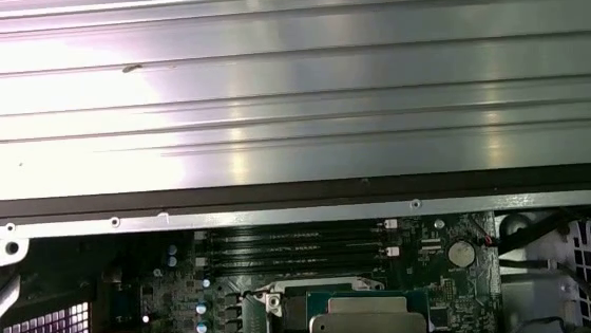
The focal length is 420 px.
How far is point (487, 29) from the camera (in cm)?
37.6
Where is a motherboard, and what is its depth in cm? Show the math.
Pixel: (224, 293)
Endpoints: (140, 316), (499, 285)
Apparent size = √((499 - 140)² + (316 - 285)²) = 360 px
Physical size ≈ 28.5 cm
Distance from the camera = focal length × physical size / apparent size = 420 × 28.5 / 360 = 33.2 cm
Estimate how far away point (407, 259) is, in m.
0.331
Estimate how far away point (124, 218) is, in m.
0.191
